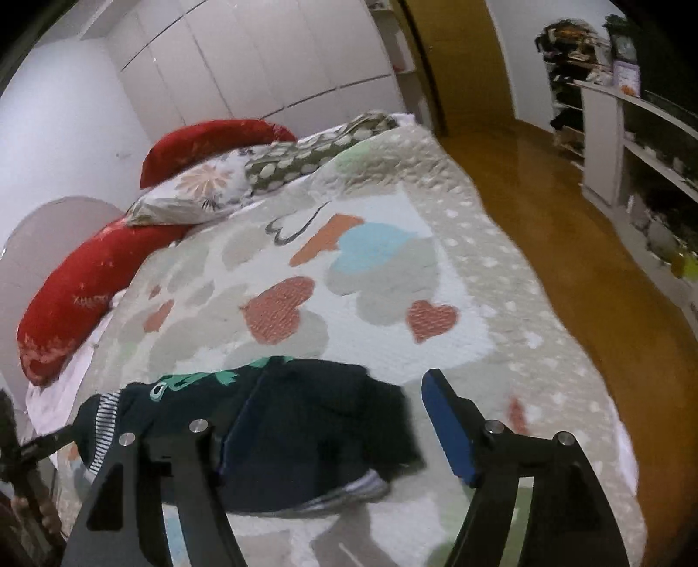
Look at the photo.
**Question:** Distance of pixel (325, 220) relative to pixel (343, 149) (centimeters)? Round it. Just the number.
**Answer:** 28

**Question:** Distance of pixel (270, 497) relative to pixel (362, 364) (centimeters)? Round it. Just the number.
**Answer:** 13

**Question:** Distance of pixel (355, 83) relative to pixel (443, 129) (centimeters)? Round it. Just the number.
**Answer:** 108

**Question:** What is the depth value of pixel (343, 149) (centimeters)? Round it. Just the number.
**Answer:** 56

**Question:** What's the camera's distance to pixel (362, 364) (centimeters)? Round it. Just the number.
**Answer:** 21

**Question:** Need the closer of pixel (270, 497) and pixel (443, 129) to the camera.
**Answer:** pixel (270, 497)

